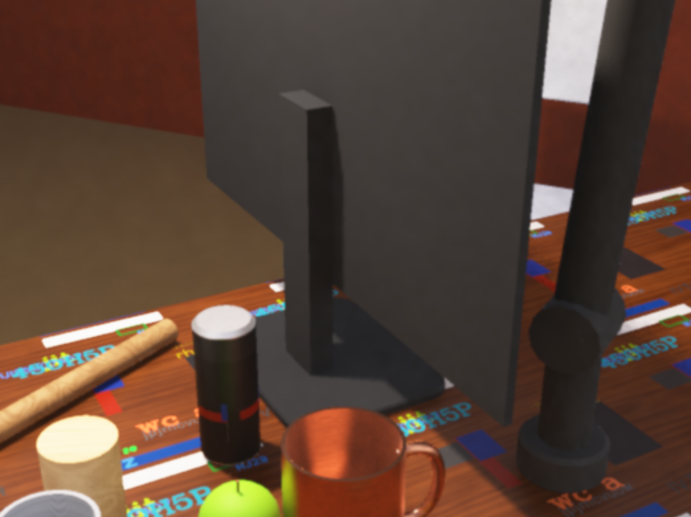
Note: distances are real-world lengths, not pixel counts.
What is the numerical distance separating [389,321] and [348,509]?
219 millimetres

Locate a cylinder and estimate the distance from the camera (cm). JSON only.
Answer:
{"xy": [86, 468], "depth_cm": 74.2}

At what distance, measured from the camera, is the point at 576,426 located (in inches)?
32.51

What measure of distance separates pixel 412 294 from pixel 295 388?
0.646 feet

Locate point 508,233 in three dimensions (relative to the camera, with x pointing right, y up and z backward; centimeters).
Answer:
(11.2, 1.7, -69.2)

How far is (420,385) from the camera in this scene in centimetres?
97.1

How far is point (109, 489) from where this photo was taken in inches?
30.02

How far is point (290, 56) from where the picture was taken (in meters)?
0.94

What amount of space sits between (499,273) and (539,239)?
0.61 metres

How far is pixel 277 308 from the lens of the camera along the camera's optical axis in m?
1.13

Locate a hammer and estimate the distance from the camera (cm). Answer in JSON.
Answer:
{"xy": [11, 421], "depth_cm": 89.7}

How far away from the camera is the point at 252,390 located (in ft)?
2.79

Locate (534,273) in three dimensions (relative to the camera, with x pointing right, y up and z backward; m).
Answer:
(0.227, -0.018, -1.214)

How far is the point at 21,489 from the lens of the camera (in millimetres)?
842

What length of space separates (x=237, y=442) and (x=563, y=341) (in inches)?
11.32

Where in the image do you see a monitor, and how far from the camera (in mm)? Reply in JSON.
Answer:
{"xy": [377, 127], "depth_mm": 820}

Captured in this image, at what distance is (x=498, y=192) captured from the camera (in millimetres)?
693

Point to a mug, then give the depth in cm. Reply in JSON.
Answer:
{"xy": [348, 515], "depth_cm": 69.3}
